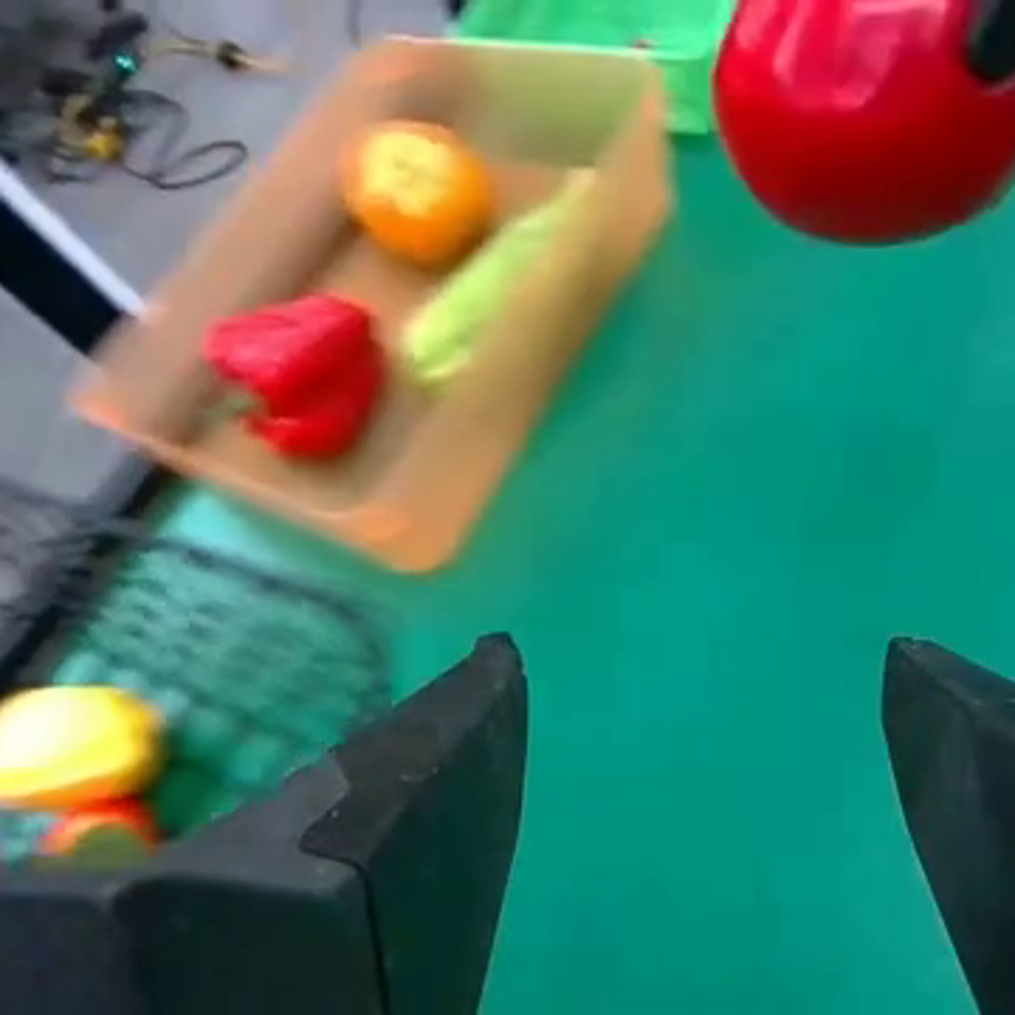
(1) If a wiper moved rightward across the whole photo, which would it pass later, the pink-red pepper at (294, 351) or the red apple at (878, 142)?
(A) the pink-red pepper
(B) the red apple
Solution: B
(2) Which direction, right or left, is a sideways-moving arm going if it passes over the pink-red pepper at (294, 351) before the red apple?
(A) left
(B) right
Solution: B
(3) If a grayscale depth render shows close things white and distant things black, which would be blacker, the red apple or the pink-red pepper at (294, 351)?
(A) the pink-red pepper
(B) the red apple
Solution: A
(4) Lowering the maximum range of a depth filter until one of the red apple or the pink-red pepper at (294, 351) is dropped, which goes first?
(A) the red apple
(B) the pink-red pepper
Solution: B
